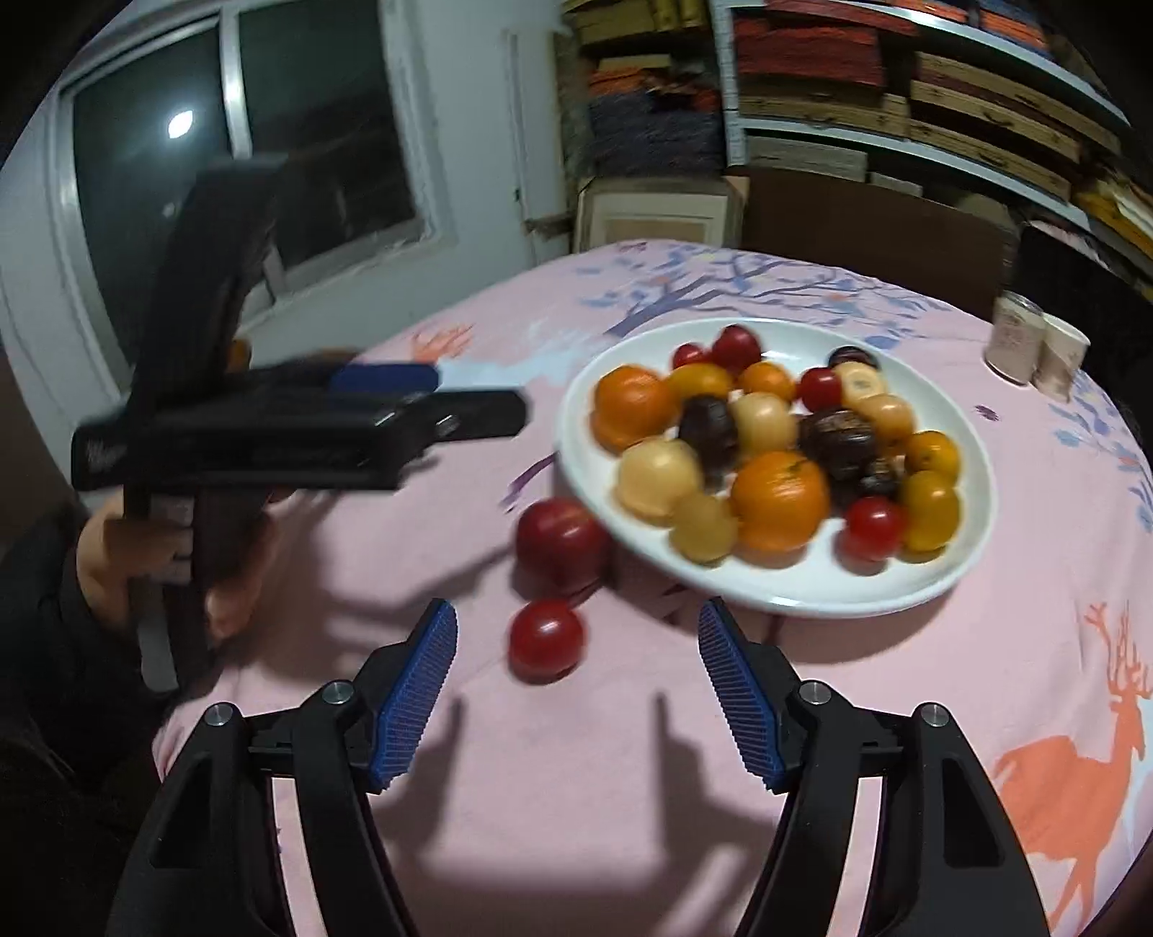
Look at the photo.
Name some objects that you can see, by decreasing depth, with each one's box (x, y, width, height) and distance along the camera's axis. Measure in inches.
- small red tomato: [672, 343, 38, 27], 10.9 in
- small red tomato: [710, 325, 52, 53], 10.7 in
- dark brown fruit: [827, 345, 53, 25], 10.3 in
- orange fruit: [666, 363, 68, 40], 9.7 in
- orange fruit: [738, 361, 58, 43], 9.6 in
- pale yellow round fruit: [833, 361, 56, 50], 9.0 in
- orange fruit: [590, 365, 88, 89], 8.9 in
- small red tomato: [798, 368, 44, 45], 8.8 in
- pale yellow round fruit: [730, 392, 68, 66], 8.2 in
- dark brown fruit: [678, 395, 61, 92], 8.0 in
- pale yellow round fruit: [614, 438, 90, 87], 7.7 in
- dark brown fruit: [798, 408, 80, 73], 7.0 in
- orange fruit: [905, 430, 56, 54], 6.9 in
- red apple: [515, 497, 97, 98], 6.8 in
- white plate: [558, 319, 439, 299], 6.7 in
- orange fruit: [730, 451, 101, 101], 6.6 in
- small red tomato: [842, 497, 65, 64], 6.3 in
- small red tomato: [508, 600, 79, 82], 6.1 in

